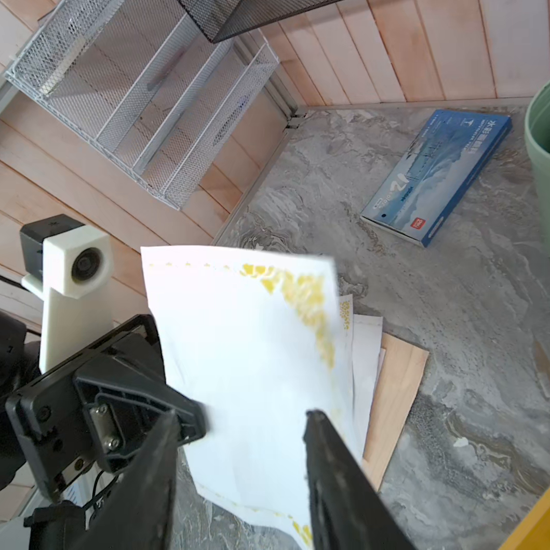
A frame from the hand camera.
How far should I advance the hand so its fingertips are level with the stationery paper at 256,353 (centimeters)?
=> 5.3
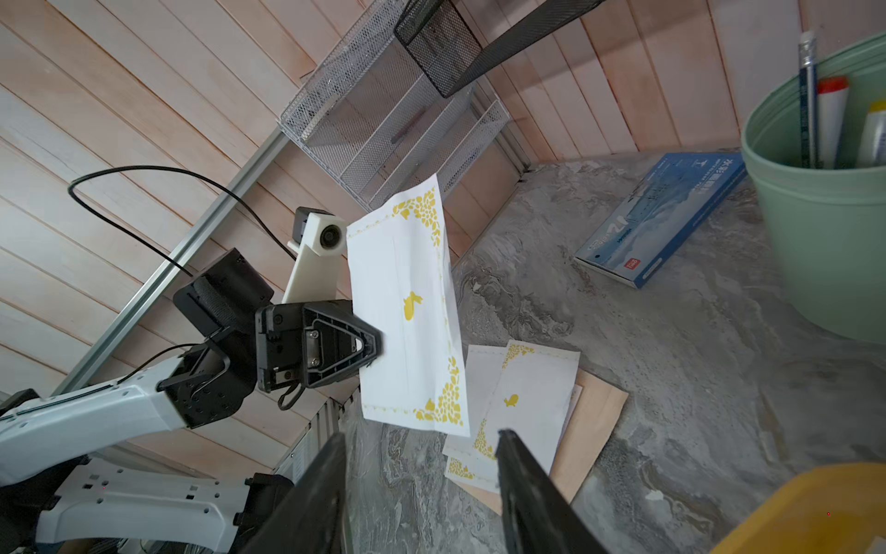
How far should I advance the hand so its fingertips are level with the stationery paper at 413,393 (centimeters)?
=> 8.7
